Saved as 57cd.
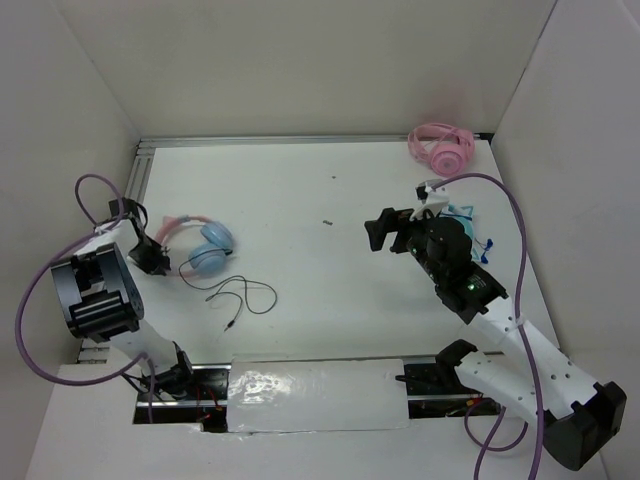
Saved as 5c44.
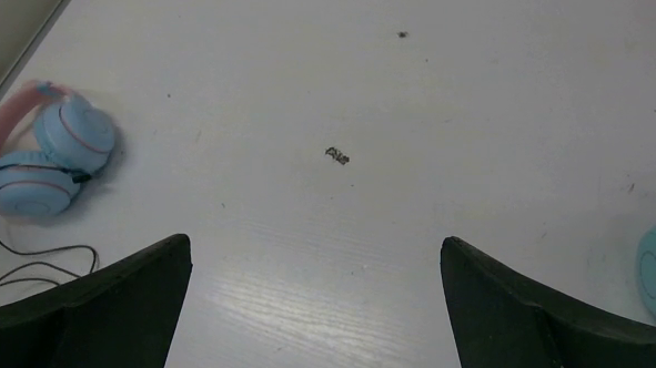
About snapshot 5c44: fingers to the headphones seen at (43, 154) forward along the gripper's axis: 0.248 meters
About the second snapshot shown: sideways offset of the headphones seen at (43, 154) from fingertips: left by 0.308 meters
